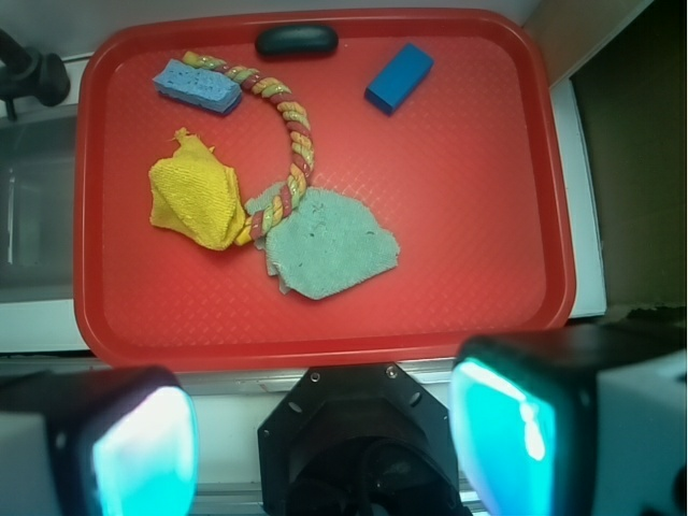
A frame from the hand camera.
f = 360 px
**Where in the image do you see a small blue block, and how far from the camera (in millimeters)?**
(x=399, y=79), 304 mm

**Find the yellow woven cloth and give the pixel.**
(x=194, y=202)

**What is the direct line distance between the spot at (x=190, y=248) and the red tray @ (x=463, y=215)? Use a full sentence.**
The distance of the spot at (x=190, y=248) from the red tray @ (x=463, y=215) is about 234 mm.

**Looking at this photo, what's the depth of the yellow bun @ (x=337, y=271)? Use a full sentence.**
This photo doesn't show any yellow bun.

